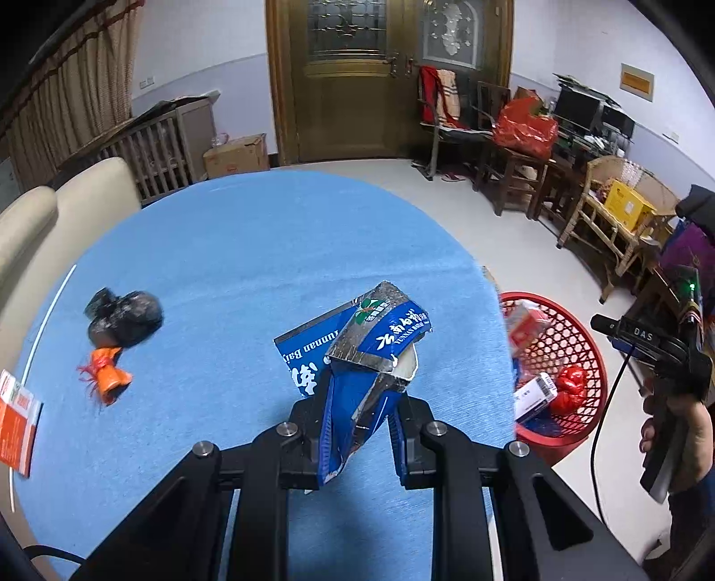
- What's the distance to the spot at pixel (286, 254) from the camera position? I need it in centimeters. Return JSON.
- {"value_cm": 35.6}
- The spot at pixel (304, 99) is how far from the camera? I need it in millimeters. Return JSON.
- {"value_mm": 1871}
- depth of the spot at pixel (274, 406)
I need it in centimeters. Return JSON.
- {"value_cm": 21.7}
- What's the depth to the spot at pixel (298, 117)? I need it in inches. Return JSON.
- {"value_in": 78.5}
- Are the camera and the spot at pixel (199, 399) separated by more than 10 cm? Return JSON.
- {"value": true}
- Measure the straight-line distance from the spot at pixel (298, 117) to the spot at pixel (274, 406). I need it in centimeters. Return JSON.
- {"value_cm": 254.4}
